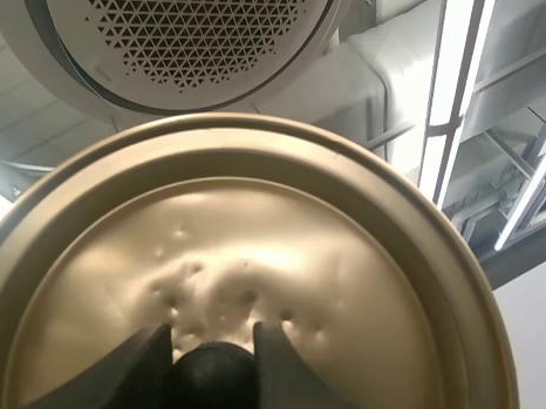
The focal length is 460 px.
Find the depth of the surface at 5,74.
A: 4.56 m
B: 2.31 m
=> B: 2.31 m
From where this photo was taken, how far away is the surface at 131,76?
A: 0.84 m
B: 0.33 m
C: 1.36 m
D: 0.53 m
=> C: 1.36 m
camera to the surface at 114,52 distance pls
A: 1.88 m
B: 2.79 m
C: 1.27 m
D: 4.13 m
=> C: 1.27 m
